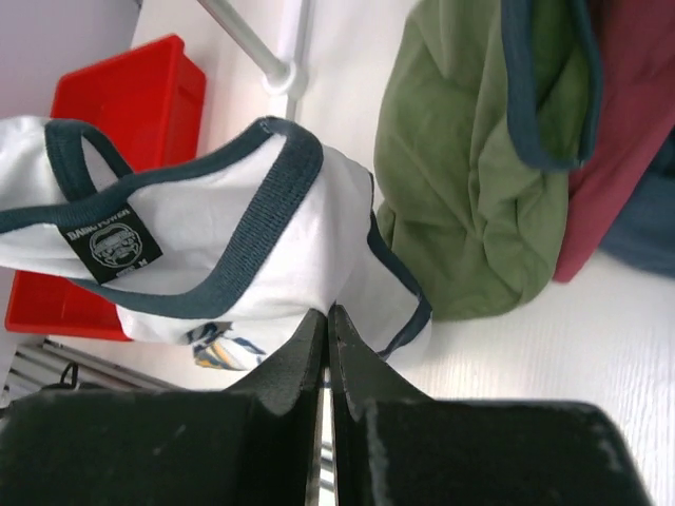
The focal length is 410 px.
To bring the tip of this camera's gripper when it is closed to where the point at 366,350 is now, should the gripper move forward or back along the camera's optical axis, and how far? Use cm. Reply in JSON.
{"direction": "back", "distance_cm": 4.9}

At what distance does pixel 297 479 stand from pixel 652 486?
0.391 m

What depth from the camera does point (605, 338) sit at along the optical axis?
13.88 inches

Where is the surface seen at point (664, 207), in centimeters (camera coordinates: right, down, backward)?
(24.6, -3.7, -30.7)

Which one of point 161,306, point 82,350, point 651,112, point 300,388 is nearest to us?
point 300,388

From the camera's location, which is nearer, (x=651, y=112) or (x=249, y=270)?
(x=249, y=270)

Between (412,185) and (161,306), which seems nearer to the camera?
(161,306)

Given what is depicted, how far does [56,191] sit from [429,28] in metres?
0.339

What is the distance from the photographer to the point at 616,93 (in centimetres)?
24.7

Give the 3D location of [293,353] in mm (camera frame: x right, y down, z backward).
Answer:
(-10, 23, -98)

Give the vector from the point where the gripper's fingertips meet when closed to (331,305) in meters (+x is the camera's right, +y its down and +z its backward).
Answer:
(0.002, -0.003, 0.006)

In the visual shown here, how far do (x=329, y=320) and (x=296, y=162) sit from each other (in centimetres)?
5.3

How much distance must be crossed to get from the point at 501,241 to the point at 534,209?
2.10 inches

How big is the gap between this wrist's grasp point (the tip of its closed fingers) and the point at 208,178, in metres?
0.086

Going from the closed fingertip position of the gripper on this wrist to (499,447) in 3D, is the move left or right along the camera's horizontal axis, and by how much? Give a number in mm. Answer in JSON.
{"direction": "right", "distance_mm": 16}

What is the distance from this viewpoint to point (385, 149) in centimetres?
41.7

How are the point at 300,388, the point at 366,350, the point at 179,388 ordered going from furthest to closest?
the point at 179,388 → the point at 366,350 → the point at 300,388

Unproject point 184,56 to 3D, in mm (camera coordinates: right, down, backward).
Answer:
(-223, -290, -594)

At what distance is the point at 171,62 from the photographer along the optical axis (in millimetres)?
578

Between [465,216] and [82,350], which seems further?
[82,350]

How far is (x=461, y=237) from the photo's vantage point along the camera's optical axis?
0.412 metres

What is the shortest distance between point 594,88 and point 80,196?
0.277 m

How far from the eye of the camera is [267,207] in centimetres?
13.8

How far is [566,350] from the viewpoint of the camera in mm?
364

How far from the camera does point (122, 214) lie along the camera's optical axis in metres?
0.203

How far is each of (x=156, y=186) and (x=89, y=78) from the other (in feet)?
2.149

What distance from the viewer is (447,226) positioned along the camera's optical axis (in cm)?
41.4
